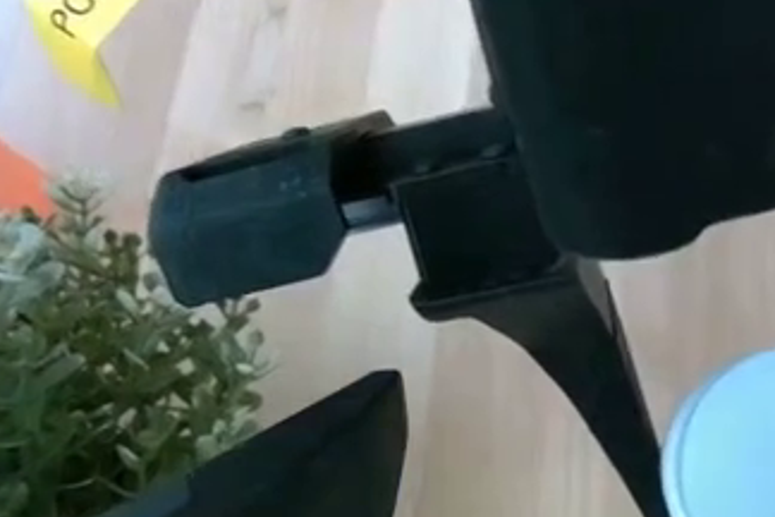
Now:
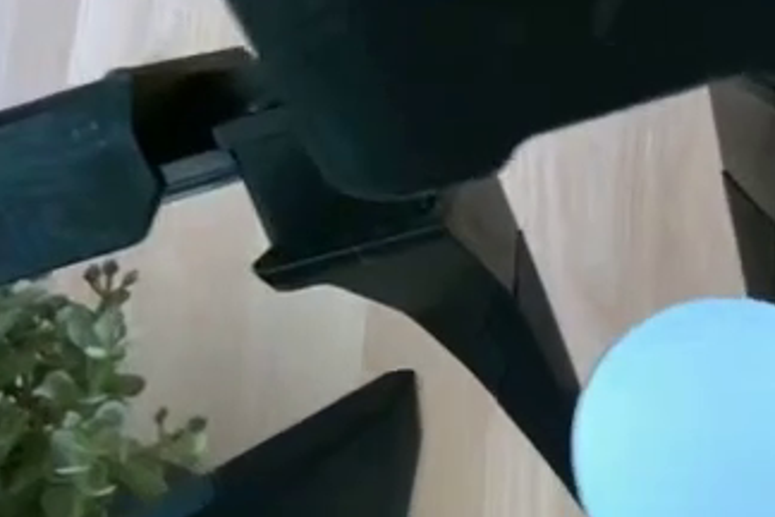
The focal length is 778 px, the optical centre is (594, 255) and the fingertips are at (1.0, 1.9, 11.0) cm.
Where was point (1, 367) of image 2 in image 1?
[148, 377]
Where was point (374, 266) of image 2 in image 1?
[511, 306]
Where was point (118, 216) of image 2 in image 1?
[308, 252]
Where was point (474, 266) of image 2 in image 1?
[589, 311]
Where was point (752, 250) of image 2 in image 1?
out of view
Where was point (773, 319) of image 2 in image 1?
out of view
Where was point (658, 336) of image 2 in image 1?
[748, 377]
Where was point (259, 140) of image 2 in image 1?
[422, 195]
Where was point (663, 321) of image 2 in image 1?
[753, 365]
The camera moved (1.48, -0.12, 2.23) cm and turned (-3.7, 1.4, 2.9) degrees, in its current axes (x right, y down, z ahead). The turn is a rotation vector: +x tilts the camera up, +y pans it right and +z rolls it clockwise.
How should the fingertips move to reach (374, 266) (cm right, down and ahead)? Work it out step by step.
Match in image 1: (511, 306)
Lens distortion: small
Without the rotation = (511, 306) rotated by (3.7, -1.4, -2.9) degrees = (493, 260)
Parallax in x = 493 - 374 = 119 px
Pixels from centre = 493 - 594 = -101 px
Depth = (focal length × move right - pixels from centre × move ahead) / parallax = (778 × 1.48 - (-101) × 2.23) / 119 = (1151.44 - (-225.23)) / 119 = 1376.67 / 119 = 11.6 cm
Right of the camera = (x - centre x) × depth / focal length = (374 - 594) × 11.6 / 778 = -3.3 cm
Down from the camera = (y - centre y) × depth / focal length = (266 - 255) × 11.6 / 778 = 0.2 cm
From the fingertips = (right, down, depth) - fingertips = (-3.3, 0.2, 11.6) - (1.0, 1.9, 11.0) = (-4.3, -1.7, 0.6) cm
Would closing now pinch that exact spot? maybe
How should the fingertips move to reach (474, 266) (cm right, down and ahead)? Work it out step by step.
Match in image 1: (589, 311)
Lens distortion: small
Without the rotation = (589, 311) rotated by (3.7, -1.4, -2.9) degrees = (572, 261)
Parallax in x = 572 - 474 = 98 px
Pixels from centre = 572 - 594 = -22 px
Depth = (focal length × move right - pixels from centre × move ahead) / parallax = (778 × 1.48 - (-22) × 2.23) / 98 = (1151.44 - (-49.06)) / 98 = 1200.5 / 98 = 12.2 cm
Right of the camera = (x - centre x) × depth / focal length = (474 - 594) × 12.2 / 778 = -1.9 cm
Down from the camera = (y - centre y) × depth / focal length = (266 - 255) × 12.2 / 778 = 0.2 cm
From the fingertips = (right, down, depth) - fingertips = (-1.9, 0.2, 12.2) - (1.0, 1.9, 11.0) = (-2.9, -1.7, 1.2) cm
Would closing now pinch that exact spot? no
